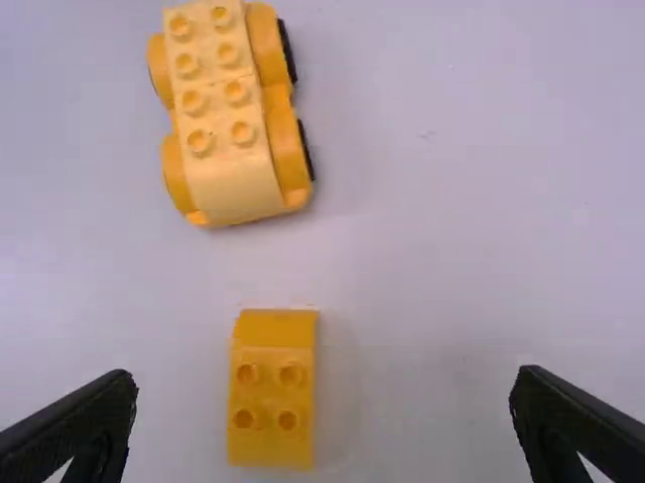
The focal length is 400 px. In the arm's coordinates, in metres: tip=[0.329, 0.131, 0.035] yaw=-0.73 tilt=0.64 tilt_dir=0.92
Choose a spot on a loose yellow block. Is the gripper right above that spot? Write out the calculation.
Loose yellow block: pixel (273, 404)
Spot straight below the gripper: (337, 360)
Error right in the image ≈ -0.023 m
Error up in the image ≈ -0.014 m
Image right, in the arm's axes = (cos(yaw), sin(yaw)) = (cos(-0.73), sin(-0.73)) = (0.745, -0.667)
Image up, in the arm's axes = (-sin(yaw), cos(yaw)) = (0.667, 0.745)
Move = error right × image right + error up × image up = -0.023 × (0.745, -0.667) + (-0.014) × (0.667, 0.745) = (-0.026, 0.005) m
New position = tip + move = (0.329, 0.131) + (-0.026, 0.005) = (0.303, 0.136) m
Distance to move = √((-0.026)² + 0.005²) = 0.026 m
Lined up (within 0.02 m)? 0.026 ≥ 0.02, so no
